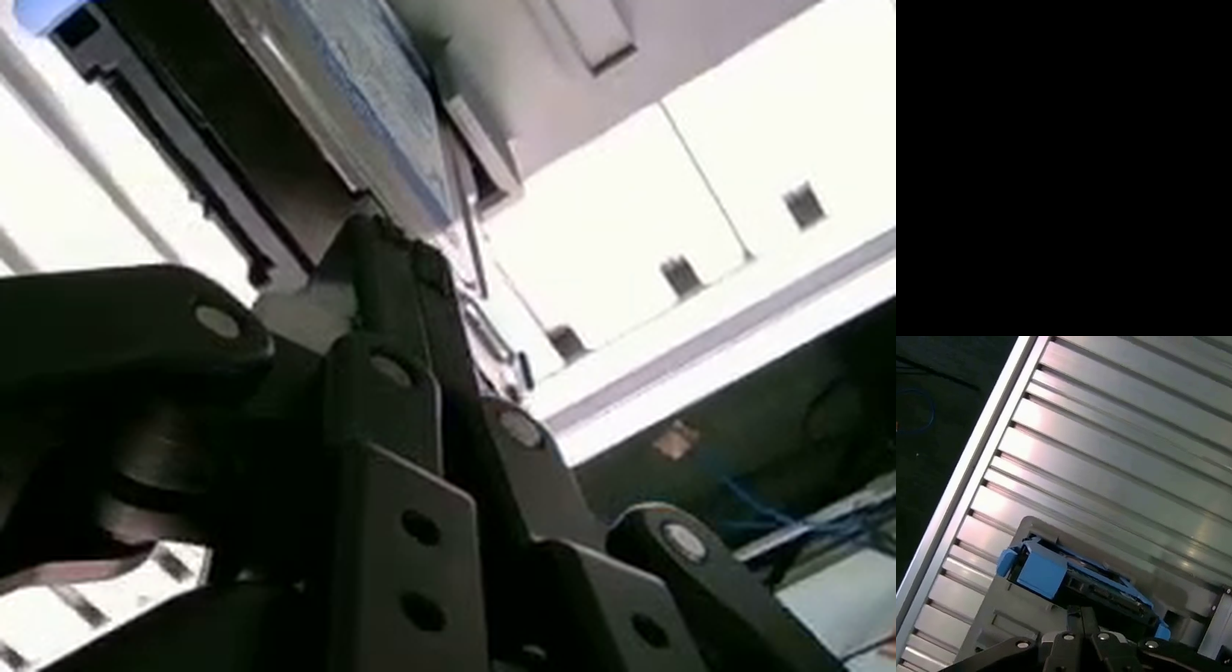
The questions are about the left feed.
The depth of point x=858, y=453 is 57.5 inches.
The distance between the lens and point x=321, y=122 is 6.5 inches.
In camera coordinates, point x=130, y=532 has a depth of 4.2 inches.
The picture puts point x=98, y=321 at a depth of 4.0 inches.
